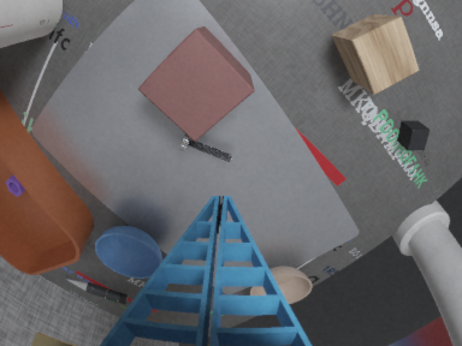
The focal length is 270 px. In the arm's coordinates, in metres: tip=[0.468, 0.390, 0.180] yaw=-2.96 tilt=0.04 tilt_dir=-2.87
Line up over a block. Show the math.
Block: pixel (197, 83)
Going straight down, the gripper lands at: (227, 111)
Gap right in the image ≈ -0.017 m
Gap up in the image ≈ 0.040 m
Image right, in the arm's axes = (cos(yaw), sin(yaw)) = (cos(-2.96), sin(-2.96)) = (-0.984, -0.181)
Image up, in the arm's axes = (-sin(yaw), cos(yaw)) = (0.181, -0.984)
Move = gap right × image right + gap up × image up = -0.017 × (-0.984, -0.181) + 0.040 × (0.181, -0.984) = (0.024, -0.036) m
Goal = tip + move = (0.468, 0.390) + (0.024, -0.036) = (0.492, 0.354) m
Length of the move = √(0.024² + (-0.036)²) = 0.043 m
Lined up before moving (within 0.02 m)? 0.043 ≥ 0.02, so no
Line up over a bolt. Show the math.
Bolt: pixel (205, 148)
Going straight down, the gripper lands at: (227, 111)
Gap right in the image ≈ -0.021 m
Gap up in the image ≈ -0.031 m
Image right, in the arm's axes = (cos(yaw), sin(yaw)) = (cos(-2.96), sin(-2.96)) = (-0.984, -0.181)
Image up, in the arm's axes = (-sin(yaw), cos(yaw)) = (0.181, -0.984)
Move = gap right × image right + gap up × image up = -0.021 × (-0.984, -0.181) + (-0.031) × (0.181, -0.984) = (0.015, 0.034) m
Goal = tip + move = (0.468, 0.390) + (0.015, 0.034) = (0.483, 0.424) m
Length of the move = √(0.015² + 0.034²) = 0.037 m
Lined up before moving (within 0.02 m)? 0.037 ≥ 0.02, so no
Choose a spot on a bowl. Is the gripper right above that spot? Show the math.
Bowl: pixel (129, 251)
Going straight down, the gripper lands at: (227, 111)
Gap right in the image ≈ -0.138 m
Gap up in the image ≈ -0.187 m
Image right, in the arm's axes = (cos(yaw), sin(yaw)) = (cos(-2.96), sin(-2.96)) = (-0.984, -0.181)
Image up, in the arm's axes = (-sin(yaw), cos(yaw)) = (0.181, -0.984)
Move = gap right × image right + gap up × image up = -0.138 × (-0.984, -0.181) + (-0.187) × (0.181, -0.984) = (0.102, 0.209) m
Goal = tip + move = (0.468, 0.390) + (0.102, 0.209) = (0.570, 0.599) m
Length of the move = √(0.102² + 0.209²) = 0.233 m
Lined up (within 0.02 m)? 0.233 ≥ 0.02, so no
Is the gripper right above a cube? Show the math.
Cube: pixel (413, 135)
Going straight down, the gripper lands at: (227, 111)
Gap right in the image ≈ 0.179 m
Gap up in the image ≈ -0.009 m
Image right, in the arm's axes = (cos(yaw), sin(yaw)) = (cos(-2.96), sin(-2.96)) = (-0.984, -0.181)
Image up, in the arm's axes = (-sin(yaw), cos(yaw)) = (0.181, -0.984)
Move = gap right × image right + gap up × image up = 0.179 × (-0.984, -0.181) + (-0.009) × (0.181, -0.984) = (-0.178, -0.024) m
Goal = tip + move = (0.468, 0.390) + (-0.178, -0.024) = (0.290, 0.366) m
Length of the move = √((-0.178)² + (-0.024)²) = 0.180 m
Lined up (within 0.02 m)? 0.180 ≥ 0.02, so no
